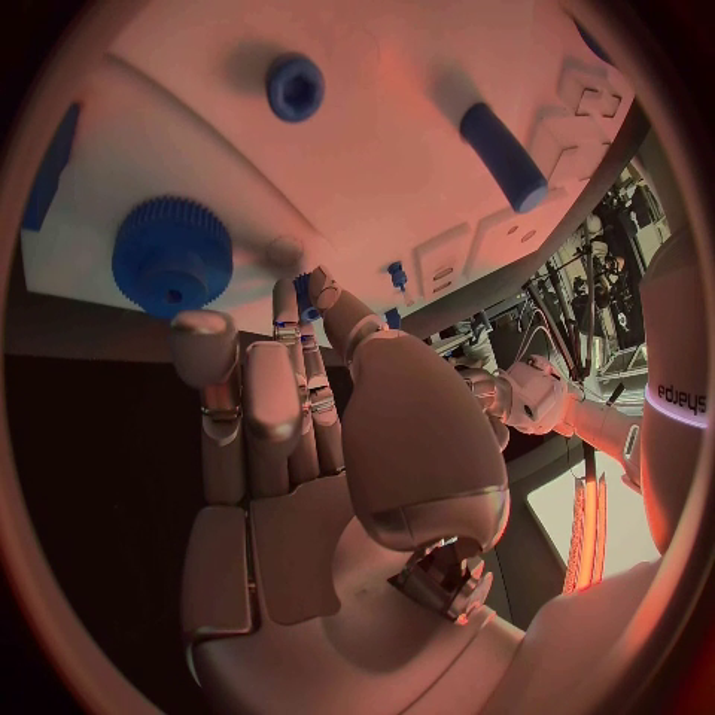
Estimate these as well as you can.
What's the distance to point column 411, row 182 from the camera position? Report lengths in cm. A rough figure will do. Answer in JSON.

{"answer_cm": 9}

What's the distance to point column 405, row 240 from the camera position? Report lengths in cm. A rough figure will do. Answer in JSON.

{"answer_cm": 14}

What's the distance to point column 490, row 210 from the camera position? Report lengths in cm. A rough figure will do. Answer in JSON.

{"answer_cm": 13}

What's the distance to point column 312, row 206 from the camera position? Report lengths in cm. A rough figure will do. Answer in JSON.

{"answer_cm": 9}

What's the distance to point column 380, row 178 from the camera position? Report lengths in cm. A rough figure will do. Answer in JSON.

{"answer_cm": 9}

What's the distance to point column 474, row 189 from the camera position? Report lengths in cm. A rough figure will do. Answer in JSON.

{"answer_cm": 10}

